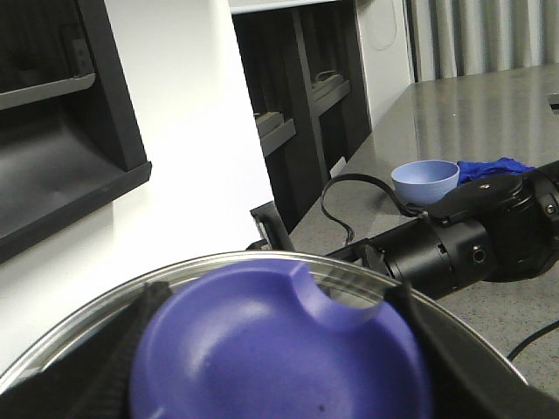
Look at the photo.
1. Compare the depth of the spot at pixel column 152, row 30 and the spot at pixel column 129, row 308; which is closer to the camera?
The spot at pixel column 129, row 308 is nearer.
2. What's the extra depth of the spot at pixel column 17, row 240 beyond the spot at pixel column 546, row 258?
Just about 6.9 cm.
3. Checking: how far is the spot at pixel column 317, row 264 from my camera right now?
19.8 cm.
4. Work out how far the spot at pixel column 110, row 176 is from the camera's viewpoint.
The depth is 46.5 cm.
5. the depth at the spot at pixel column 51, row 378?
Maybe 7.4 cm.
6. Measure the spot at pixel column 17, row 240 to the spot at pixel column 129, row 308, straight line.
Around 32.1 cm.
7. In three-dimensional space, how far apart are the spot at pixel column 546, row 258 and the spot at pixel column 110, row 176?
That's roughly 40.5 cm.
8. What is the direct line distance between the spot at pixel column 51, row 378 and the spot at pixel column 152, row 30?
About 58.8 cm apart.
